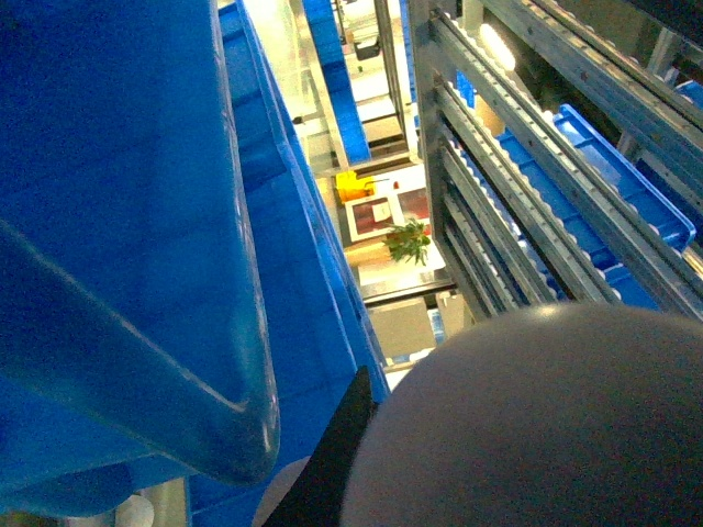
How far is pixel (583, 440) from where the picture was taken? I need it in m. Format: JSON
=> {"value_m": 0.05}
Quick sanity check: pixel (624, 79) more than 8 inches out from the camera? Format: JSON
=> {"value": true}
